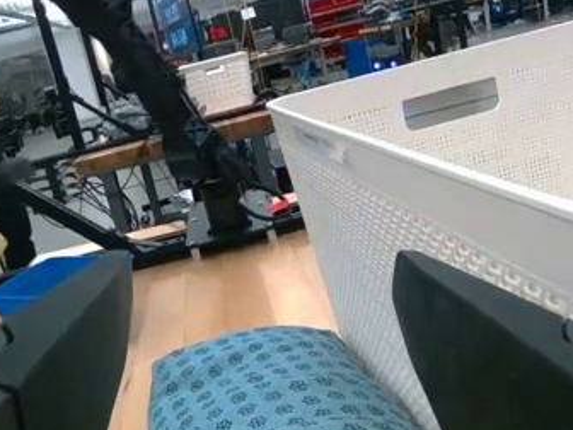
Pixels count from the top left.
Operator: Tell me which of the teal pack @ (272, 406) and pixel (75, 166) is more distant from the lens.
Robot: pixel (75, 166)
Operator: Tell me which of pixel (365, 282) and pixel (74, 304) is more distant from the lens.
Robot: pixel (365, 282)
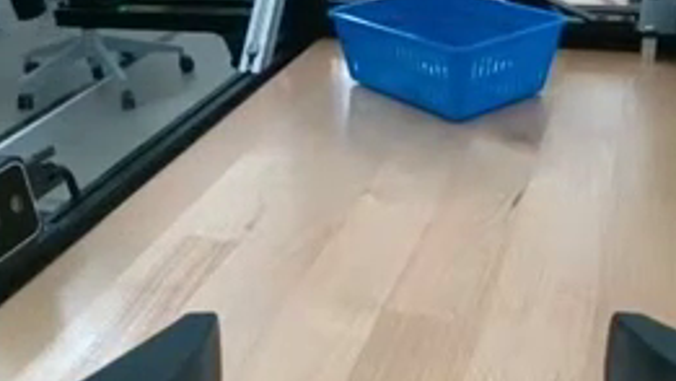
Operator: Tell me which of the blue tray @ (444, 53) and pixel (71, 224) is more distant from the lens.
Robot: blue tray @ (444, 53)
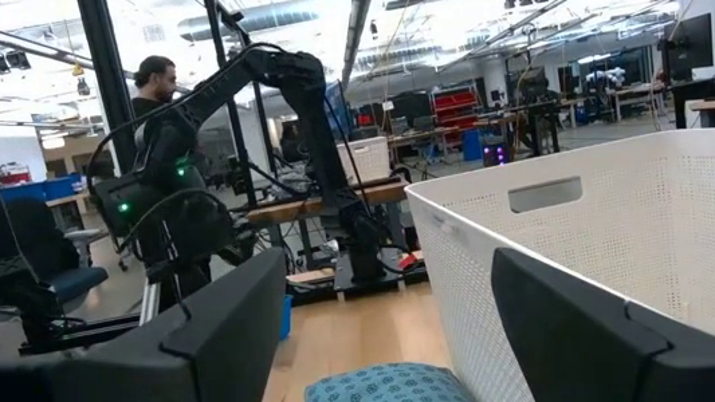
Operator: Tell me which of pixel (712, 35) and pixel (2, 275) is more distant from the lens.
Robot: pixel (712, 35)
